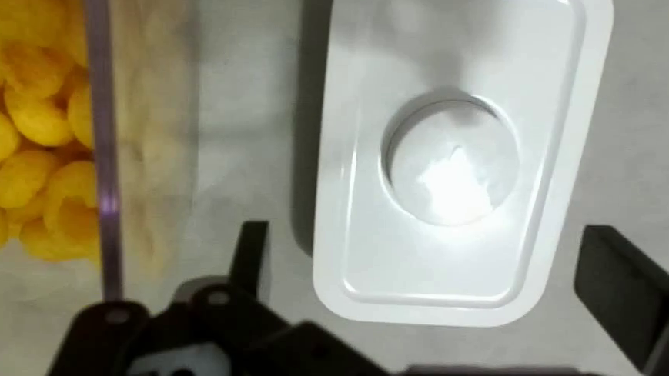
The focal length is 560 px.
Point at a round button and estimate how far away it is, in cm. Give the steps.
Position in the image: (451, 151)
Edges: (391, 186), (513, 138)
Size in the image = √((513 - 391)² + (186 - 138)²) = 131 px
True size ≈ 5.4 cm
Distance from the camera = focal length × true size / size in the image = 560 × 5.4 / 131 = 23.1 cm
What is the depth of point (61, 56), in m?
0.196
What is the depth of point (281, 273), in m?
0.286
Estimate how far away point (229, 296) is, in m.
0.114
